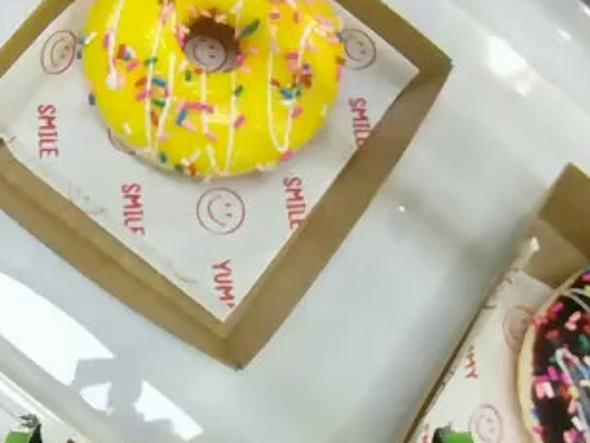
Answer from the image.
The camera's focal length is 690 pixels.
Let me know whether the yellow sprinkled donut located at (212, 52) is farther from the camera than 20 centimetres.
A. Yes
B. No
A
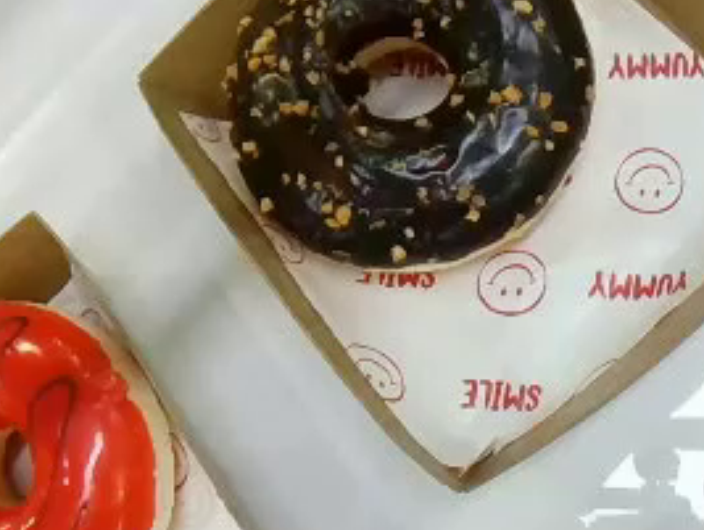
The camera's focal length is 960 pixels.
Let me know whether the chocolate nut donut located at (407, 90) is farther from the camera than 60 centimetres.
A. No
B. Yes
A
